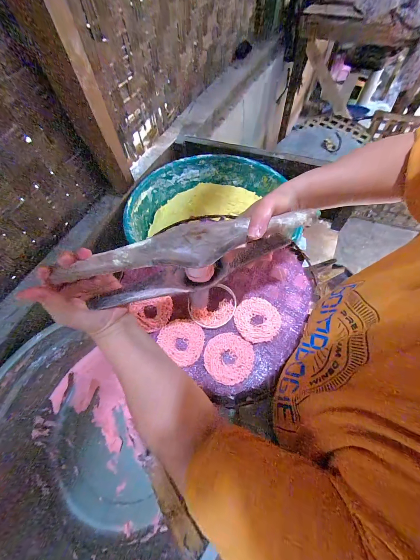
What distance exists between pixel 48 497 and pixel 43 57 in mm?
772

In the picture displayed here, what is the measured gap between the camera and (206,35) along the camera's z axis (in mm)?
852

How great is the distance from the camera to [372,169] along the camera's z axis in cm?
31.1

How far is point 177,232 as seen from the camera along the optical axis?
270 millimetres

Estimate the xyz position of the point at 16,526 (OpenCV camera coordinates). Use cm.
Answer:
(-30.5, 38.9, 35.5)

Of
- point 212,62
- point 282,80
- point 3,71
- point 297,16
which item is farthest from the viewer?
point 282,80

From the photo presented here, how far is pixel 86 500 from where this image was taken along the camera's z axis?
0.423 m

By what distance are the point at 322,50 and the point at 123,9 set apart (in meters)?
1.365

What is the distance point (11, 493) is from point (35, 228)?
1.724 feet

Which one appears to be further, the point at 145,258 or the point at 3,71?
the point at 3,71

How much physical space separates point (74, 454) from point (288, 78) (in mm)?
1964

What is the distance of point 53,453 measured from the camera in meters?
0.451

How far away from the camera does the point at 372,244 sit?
1.510 metres

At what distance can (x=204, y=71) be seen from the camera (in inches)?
40.25

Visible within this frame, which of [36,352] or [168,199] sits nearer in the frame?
[36,352]

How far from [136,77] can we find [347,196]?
71.3 cm

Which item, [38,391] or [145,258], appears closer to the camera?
[145,258]

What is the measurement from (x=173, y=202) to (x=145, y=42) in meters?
0.456

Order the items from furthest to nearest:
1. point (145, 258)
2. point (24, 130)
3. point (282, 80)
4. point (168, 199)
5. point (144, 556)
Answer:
point (282, 80), point (168, 199), point (24, 130), point (144, 556), point (145, 258)

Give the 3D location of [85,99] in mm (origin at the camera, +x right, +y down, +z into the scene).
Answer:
(-250, -363, 452)

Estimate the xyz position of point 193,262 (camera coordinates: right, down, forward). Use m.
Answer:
(-0.018, -0.021, 0.259)

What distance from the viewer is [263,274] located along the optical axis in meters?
0.438

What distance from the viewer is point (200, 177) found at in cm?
69.2
